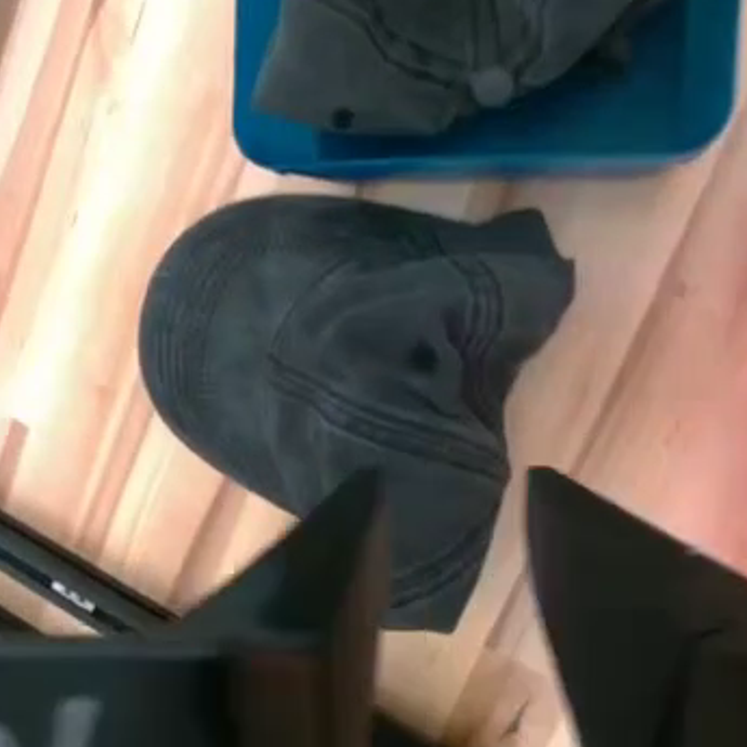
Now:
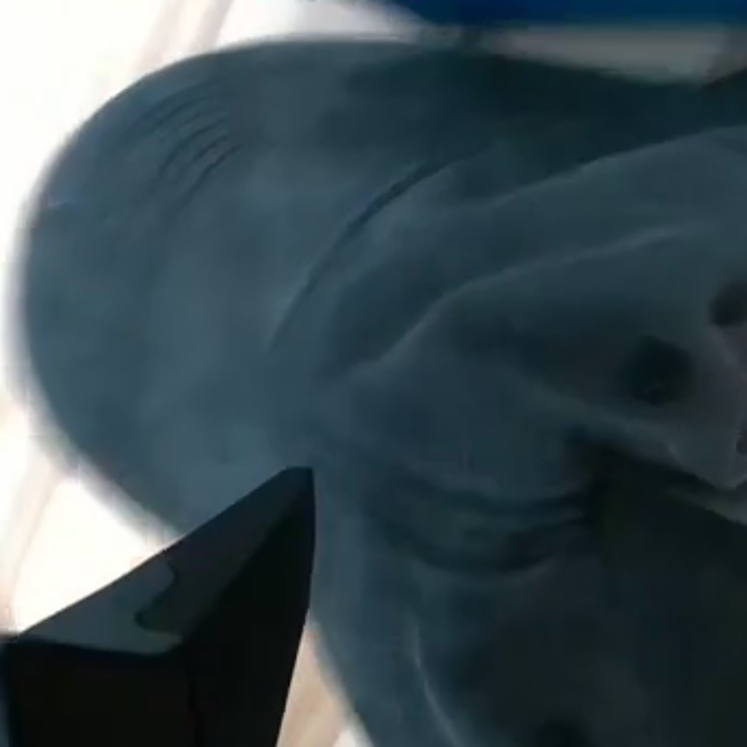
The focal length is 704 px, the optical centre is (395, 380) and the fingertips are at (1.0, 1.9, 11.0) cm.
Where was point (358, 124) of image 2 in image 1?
[309, 238]
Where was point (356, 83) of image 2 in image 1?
[308, 219]
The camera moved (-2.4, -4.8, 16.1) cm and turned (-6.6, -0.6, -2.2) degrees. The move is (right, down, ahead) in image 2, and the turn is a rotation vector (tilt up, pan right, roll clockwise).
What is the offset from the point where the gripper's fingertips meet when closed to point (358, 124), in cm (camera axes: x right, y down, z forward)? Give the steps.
Match in image 1: (309, 238)
Lens distortion: small, but the parallax is too slight for a reliable depth
Depth: about 14.9 cm
Right of the camera = (x - centre x) * depth / focal length = (358 - 395) * 14.9 / 704 = -0.8 cm
Down from the camera = (y - centre y) * depth / focal length = (124 - 380) * 14.9 / 704 = -5.4 cm
Offset = (right, down, depth) - fingertips = (-0.8, -5.4, 14.9) - (1.0, 1.9, 11.0) = (-1.8, -7.3, 3.9) cm
Between the fingers? no
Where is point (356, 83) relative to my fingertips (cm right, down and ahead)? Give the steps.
Match in image 1: (308, 219)
Lens distortion: small
Corrected for the turn = (308, 219) rotated by (6.6, 0.6, 2.2) degrees = (321, 128)
Shift in y = 128 - 83 = 45 px
Pixels from centre = 128 - 380 = -252 px
Depth = (focal length * move down - pixels from centre * move ahead) / shift = (704 * (-4.8) - (-252) * 16.1) / 45 = (-3379.2 - (-4057.2)) / 45 = 678 / 45 = 15.1 cm
Right of the camera = (x - centre x) * depth / focal length = (356 - 395) * 15.1 / 704 = -0.8 cm
Down from the camera = (y - centre y) * depth / focal length = (83 - 380) * 15.1 / 704 = -6.4 cm
Offset = (right, down, depth) - fingertips = (-0.8, -6.4, 15.1) - (1.0, 1.9, 11.0) = (-1.8, -8.3, 4.1) cm
Between the fingers? no
